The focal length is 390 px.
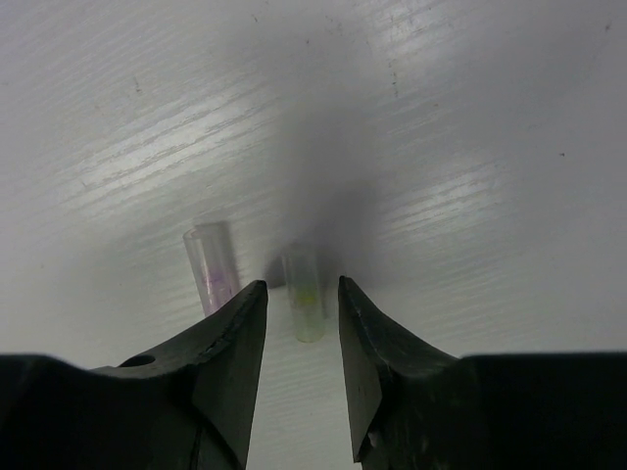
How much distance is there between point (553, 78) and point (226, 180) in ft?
0.37

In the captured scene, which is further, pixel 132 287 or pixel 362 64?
pixel 132 287

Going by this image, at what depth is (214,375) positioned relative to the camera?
2.85 inches

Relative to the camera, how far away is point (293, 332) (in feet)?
0.53

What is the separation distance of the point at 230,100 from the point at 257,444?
15.9cm

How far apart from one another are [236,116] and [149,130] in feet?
0.10

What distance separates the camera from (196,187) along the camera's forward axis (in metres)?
0.14

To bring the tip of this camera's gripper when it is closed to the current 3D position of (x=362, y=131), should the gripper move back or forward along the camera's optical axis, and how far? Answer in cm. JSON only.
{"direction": "back", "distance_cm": 2.0}

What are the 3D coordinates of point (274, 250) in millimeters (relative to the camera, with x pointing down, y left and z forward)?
(5, 15, 147)

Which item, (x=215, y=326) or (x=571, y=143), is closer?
(x=215, y=326)

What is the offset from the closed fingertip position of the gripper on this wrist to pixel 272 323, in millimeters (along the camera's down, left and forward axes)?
(16, 12, 11)

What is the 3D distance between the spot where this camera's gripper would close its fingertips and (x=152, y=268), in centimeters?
5.9

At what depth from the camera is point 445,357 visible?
7.7cm

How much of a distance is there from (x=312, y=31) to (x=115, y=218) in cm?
9.6

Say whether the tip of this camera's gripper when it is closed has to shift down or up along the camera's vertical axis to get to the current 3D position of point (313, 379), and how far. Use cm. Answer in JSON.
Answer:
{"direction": "down", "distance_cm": 4.4}

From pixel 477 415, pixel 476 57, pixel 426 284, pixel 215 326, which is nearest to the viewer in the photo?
pixel 477 415

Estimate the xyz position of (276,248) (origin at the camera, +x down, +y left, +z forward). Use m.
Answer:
(0.004, 0.015, 0.147)

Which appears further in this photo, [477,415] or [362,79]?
[362,79]

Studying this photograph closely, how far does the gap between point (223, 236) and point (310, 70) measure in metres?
0.07

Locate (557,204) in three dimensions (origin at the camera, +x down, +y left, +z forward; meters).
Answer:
(-0.012, -0.086, 0.137)

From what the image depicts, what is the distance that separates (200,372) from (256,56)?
0.10 m

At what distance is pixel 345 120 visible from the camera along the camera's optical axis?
12.8 centimetres

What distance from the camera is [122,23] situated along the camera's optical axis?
118mm

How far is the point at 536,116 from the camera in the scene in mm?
125

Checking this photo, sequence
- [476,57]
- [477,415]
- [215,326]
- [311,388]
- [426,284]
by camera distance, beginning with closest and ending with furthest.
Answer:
[477,415] < [215,326] < [476,57] < [426,284] < [311,388]

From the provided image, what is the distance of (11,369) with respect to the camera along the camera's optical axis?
3.4cm

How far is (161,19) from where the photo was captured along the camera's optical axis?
118 millimetres
